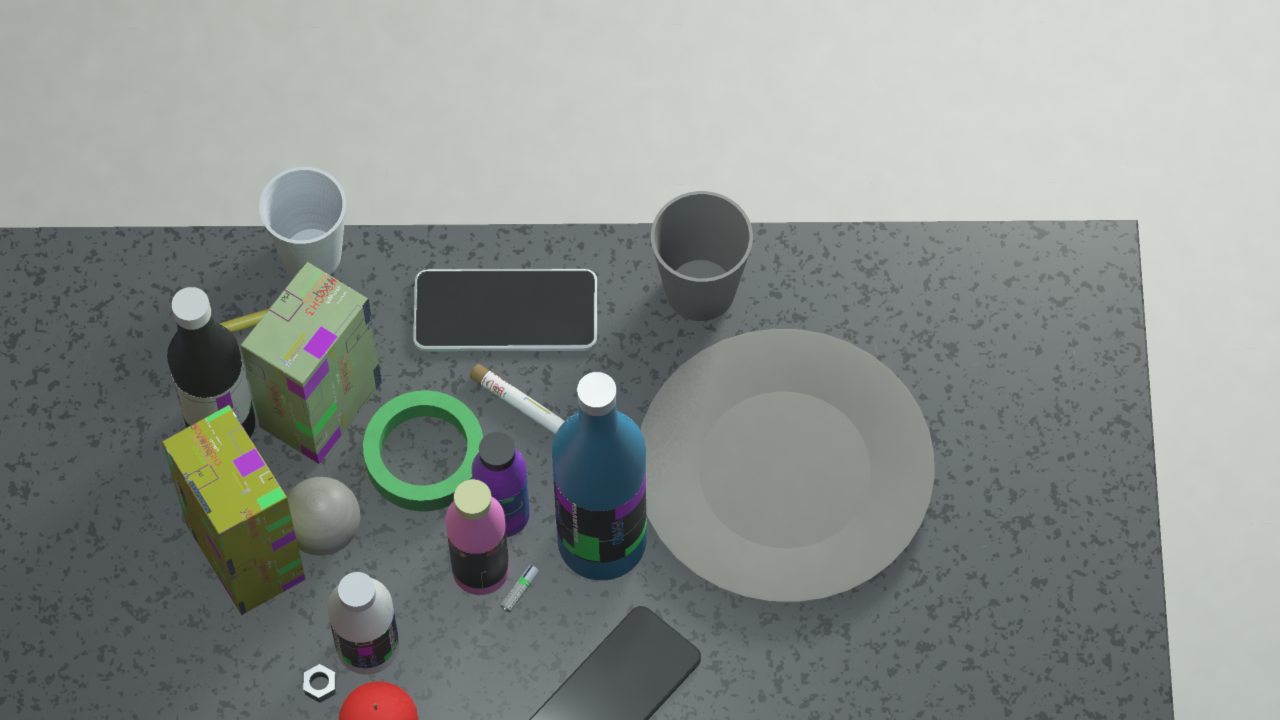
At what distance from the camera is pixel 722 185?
396.7 centimetres

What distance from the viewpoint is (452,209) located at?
12.979 ft

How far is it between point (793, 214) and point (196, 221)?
647 millimetres

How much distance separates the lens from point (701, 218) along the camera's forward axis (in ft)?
10.390

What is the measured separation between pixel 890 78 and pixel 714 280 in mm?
979

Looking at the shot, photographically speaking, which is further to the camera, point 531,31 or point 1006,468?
point 531,31

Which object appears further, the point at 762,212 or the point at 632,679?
the point at 762,212

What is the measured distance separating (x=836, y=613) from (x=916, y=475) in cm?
14.1

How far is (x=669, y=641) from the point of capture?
3.060 metres

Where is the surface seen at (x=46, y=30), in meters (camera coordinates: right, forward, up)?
(-0.661, 4.055, 0.367)

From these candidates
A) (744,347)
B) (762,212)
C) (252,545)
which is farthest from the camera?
(762,212)

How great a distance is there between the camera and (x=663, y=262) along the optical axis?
3108mm

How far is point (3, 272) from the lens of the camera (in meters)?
3.222

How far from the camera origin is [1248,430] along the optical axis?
3.838 m

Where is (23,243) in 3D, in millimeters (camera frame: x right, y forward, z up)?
(-547, 3234, 103)

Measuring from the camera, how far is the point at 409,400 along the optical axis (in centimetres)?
314.0

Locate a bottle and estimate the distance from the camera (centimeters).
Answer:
(599, 485), 292.0 centimeters

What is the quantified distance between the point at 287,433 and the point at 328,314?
151 mm
